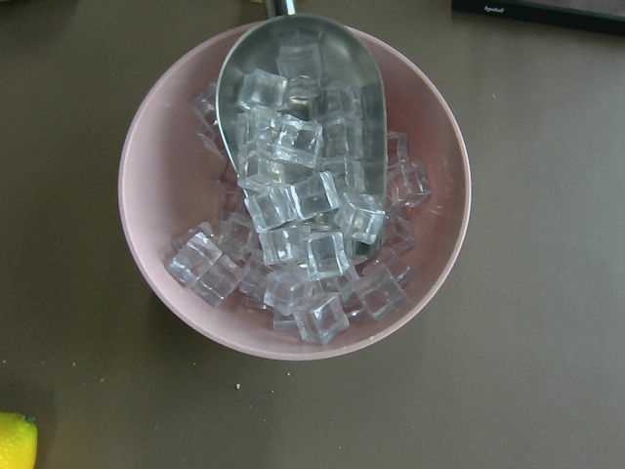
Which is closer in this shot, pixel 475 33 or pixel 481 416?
pixel 481 416

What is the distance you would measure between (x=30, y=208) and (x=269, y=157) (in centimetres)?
21.3

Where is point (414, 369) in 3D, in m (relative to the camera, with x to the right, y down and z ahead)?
(0.074, 0.100, 0.331)

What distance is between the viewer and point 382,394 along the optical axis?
328 millimetres

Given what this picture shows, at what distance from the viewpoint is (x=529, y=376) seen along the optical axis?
331 millimetres

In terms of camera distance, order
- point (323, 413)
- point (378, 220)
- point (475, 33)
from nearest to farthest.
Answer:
1. point (378, 220)
2. point (323, 413)
3. point (475, 33)

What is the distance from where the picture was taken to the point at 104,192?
0.354 m

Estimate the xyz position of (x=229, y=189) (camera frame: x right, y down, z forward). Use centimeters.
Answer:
(-6.0, -3.2, 32.6)

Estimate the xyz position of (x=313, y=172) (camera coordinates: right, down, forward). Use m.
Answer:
(0.000, -0.036, 0.265)

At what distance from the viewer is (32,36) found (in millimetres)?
377

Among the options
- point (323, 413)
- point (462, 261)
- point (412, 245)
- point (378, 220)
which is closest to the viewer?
point (378, 220)

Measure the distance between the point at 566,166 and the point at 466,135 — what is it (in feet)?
0.273

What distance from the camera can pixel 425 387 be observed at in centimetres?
32.9

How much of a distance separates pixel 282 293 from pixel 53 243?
0.203 m

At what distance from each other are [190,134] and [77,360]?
18.5 centimetres

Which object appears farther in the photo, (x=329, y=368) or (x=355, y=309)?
(x=329, y=368)

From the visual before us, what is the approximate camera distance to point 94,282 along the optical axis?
0.341m

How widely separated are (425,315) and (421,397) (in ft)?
0.193

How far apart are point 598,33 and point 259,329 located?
37.3cm

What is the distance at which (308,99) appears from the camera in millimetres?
277

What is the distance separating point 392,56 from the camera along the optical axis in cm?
27.2

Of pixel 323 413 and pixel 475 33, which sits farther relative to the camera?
pixel 475 33

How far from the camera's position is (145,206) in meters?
0.271
